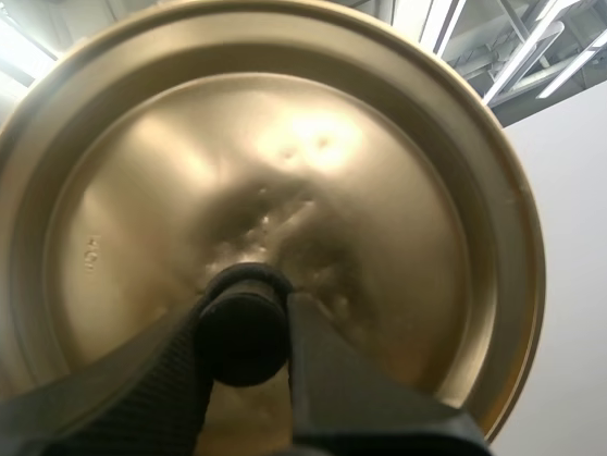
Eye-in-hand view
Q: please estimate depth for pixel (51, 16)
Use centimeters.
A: It's 192.1 cm away.
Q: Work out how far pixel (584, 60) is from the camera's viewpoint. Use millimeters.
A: Looks like 4771 mm.
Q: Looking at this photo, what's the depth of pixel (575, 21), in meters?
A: The depth is 4.834 m.
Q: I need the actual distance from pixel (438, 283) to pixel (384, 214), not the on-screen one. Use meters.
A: Straight line: 0.032 m.
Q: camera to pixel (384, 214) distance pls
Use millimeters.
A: Pixel (384, 214) sits about 148 mm away.
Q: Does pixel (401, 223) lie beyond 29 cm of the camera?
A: no
